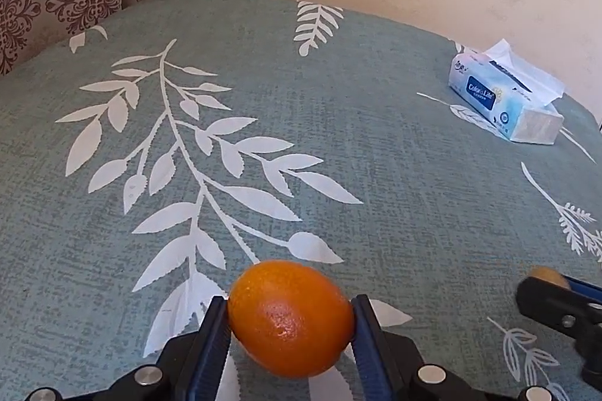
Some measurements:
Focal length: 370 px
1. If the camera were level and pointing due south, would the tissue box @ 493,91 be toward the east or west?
west
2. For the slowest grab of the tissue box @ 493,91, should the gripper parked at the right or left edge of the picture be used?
left
